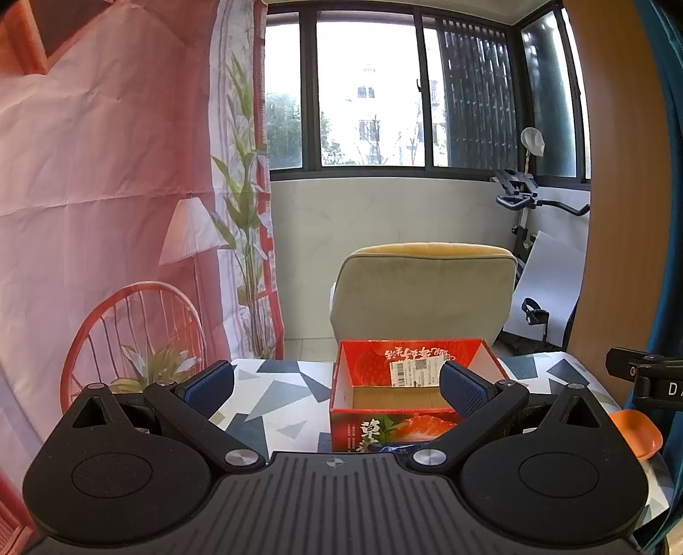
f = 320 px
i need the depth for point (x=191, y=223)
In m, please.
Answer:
Looking through the camera, point (x=191, y=223) is about 0.611m away.
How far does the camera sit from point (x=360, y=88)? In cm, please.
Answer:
Point (x=360, y=88) lies at roughly 175.0cm from the camera.
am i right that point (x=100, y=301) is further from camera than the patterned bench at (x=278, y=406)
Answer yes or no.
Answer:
No.
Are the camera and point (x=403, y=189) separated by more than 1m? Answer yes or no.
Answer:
Yes.
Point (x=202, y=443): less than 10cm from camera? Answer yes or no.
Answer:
Yes.
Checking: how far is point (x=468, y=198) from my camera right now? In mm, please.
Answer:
The distance from the camera to point (x=468, y=198) is 1822mm.
